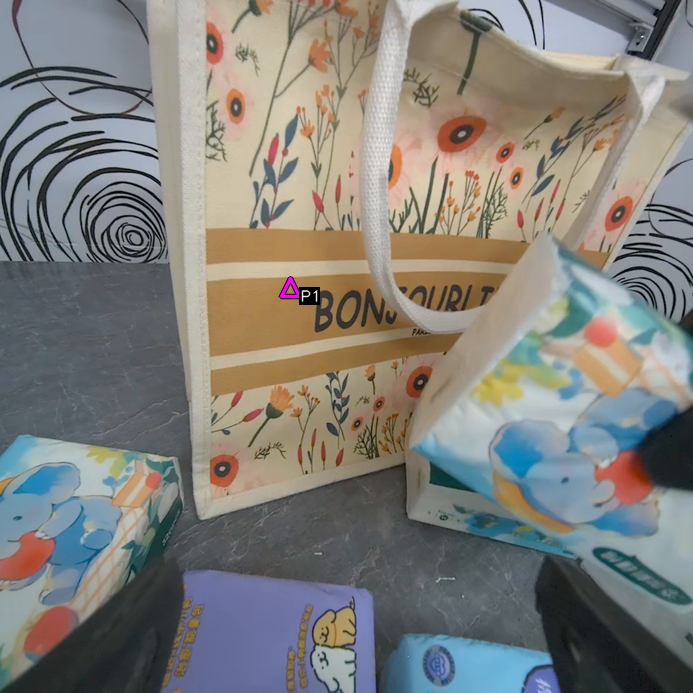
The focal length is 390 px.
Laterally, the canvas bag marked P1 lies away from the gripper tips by 44 millimeters left.
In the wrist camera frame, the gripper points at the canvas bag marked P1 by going up.
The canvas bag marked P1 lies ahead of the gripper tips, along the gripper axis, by 168 millimeters.
